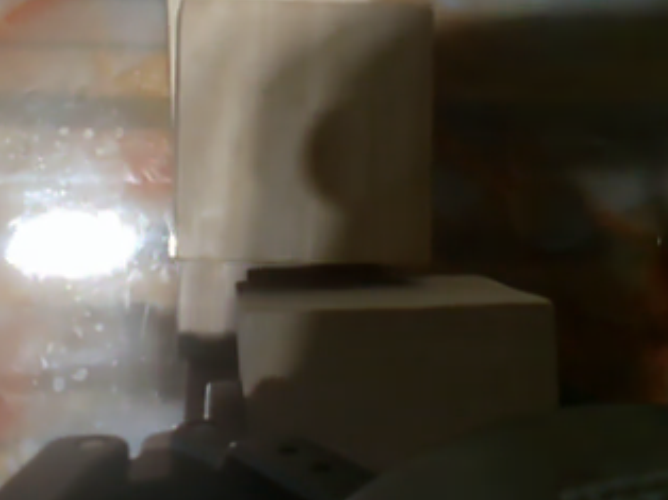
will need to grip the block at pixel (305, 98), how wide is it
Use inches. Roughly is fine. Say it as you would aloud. two inches
